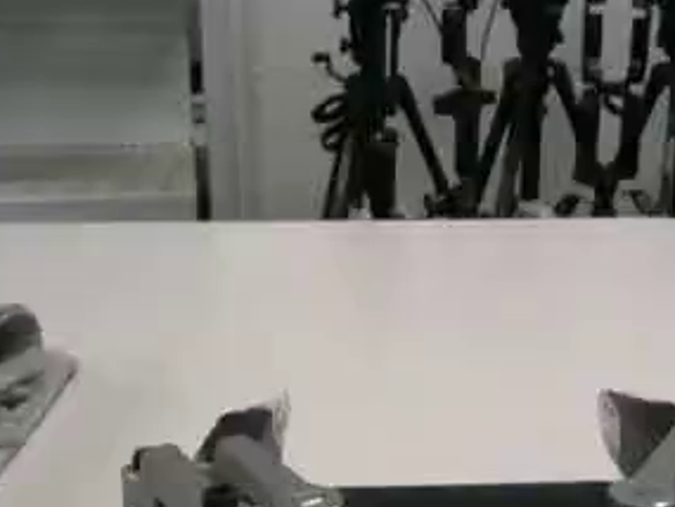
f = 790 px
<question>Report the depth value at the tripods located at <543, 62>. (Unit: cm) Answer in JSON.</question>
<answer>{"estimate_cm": 121.7}</answer>
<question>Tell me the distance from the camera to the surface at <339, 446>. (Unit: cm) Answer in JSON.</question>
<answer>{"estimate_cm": 35.5}</answer>
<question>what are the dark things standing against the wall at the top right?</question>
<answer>they look like black tripods or stands with gear on them.</answer>
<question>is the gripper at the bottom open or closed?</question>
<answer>it's open, with a wide gap between the two fingers.</answer>
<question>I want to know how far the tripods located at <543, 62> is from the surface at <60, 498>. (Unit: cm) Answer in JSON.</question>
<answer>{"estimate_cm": 106.9}</answer>
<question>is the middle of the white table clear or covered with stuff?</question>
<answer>the middle of the table is clear.</answer>
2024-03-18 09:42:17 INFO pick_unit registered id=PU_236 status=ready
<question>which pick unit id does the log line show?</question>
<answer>the log line shows PU_236.</answer>
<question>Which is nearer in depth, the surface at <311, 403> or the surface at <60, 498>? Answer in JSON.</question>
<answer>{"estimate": "surface at <60, 498>"}</answer>
